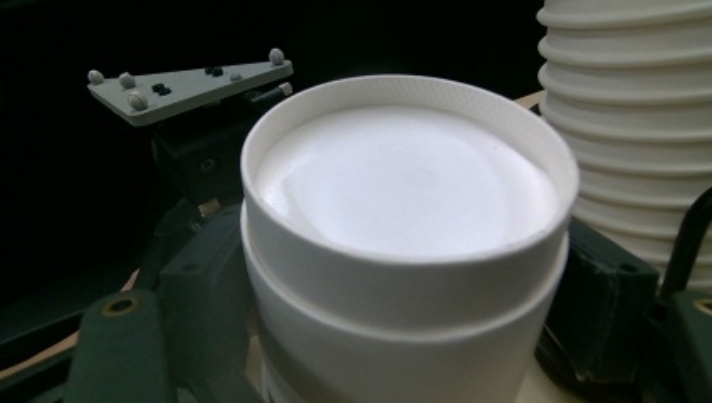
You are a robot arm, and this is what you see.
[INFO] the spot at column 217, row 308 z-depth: 6.8 cm
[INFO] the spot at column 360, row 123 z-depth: 8.9 cm
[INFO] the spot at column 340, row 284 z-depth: 5.6 cm
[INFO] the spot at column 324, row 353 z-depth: 6.4 cm
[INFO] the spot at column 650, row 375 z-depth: 7.1 cm
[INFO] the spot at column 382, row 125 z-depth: 8.9 cm
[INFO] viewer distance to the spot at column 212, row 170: 15.7 cm
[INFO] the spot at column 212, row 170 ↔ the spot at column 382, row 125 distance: 9.6 cm
